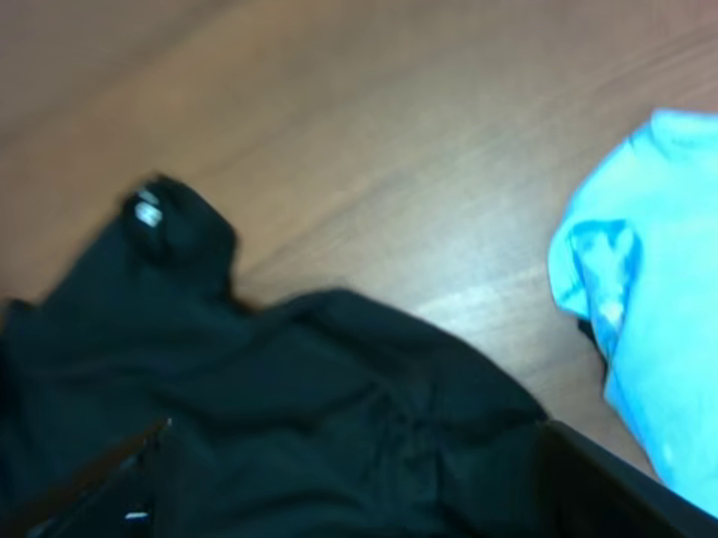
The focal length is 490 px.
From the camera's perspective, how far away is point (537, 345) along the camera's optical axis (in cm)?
38.1

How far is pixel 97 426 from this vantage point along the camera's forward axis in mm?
486

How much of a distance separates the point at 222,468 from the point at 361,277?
8.58 inches

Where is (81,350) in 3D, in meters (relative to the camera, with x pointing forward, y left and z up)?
(0.501, 0.289, -0.085)

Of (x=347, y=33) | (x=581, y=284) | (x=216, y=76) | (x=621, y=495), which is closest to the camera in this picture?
(x=621, y=495)

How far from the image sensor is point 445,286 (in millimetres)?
407

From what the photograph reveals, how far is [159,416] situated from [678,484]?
43.4cm

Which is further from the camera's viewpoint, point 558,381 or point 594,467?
point 558,381

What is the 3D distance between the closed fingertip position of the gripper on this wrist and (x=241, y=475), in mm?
389

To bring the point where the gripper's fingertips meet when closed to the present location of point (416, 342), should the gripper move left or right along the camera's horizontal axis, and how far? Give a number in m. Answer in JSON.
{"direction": "right", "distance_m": 0.048}

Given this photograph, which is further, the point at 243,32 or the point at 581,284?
the point at 243,32

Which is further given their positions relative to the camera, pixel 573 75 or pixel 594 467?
pixel 573 75

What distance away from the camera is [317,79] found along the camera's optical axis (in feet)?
1.522

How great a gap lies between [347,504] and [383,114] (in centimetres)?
34.2

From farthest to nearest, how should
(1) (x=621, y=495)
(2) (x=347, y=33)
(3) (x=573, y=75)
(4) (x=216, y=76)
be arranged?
(4) (x=216, y=76), (2) (x=347, y=33), (3) (x=573, y=75), (1) (x=621, y=495)

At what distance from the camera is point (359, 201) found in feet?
1.436

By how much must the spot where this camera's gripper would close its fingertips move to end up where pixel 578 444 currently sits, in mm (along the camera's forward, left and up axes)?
(-16, -37, 6)

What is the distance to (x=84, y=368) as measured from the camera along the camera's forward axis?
496 millimetres

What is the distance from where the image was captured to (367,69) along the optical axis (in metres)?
0.450

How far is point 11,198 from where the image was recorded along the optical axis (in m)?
0.565

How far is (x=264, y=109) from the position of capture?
1.567 feet

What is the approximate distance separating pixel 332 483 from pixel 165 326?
8.70 inches

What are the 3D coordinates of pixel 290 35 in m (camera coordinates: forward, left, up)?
(0.478, 0.067, 0.232)

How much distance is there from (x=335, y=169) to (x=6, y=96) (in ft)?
1.249

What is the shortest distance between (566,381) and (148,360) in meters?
0.381

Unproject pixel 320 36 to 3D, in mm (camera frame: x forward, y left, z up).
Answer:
(468, 37, 226)

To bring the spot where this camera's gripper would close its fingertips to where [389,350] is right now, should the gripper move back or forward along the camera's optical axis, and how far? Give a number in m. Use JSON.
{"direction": "forward", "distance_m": 0.309}
